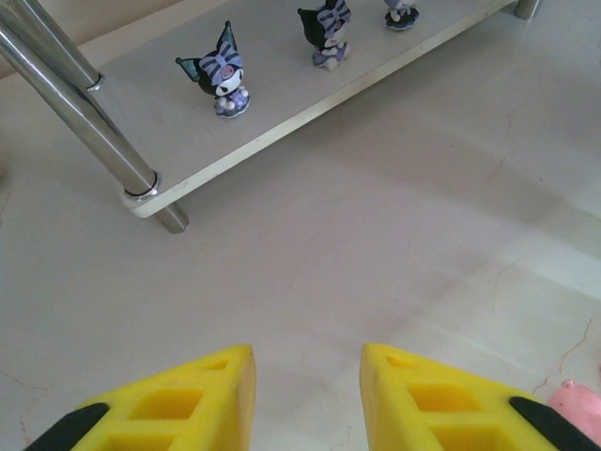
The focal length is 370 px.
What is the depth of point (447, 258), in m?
0.298
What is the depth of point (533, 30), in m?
0.414
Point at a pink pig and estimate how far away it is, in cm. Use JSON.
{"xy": [575, 401], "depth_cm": 22.0}
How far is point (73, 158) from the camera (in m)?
0.413
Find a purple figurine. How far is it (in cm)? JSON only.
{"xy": [401, 16], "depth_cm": 33.0}
